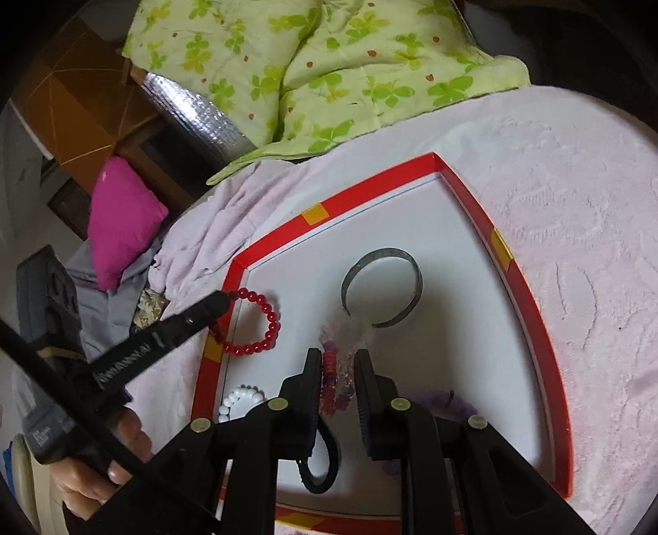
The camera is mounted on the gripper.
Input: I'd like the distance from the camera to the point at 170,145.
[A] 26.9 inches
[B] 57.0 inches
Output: A
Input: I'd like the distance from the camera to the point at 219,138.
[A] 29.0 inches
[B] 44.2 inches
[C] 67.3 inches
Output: A
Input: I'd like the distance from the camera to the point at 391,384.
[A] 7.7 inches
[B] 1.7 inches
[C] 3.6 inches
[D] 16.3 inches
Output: C
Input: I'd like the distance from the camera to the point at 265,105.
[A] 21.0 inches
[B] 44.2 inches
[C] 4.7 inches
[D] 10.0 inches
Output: A
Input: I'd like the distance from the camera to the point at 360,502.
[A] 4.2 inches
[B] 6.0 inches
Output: A
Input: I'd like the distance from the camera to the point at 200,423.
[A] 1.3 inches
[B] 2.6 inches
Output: B
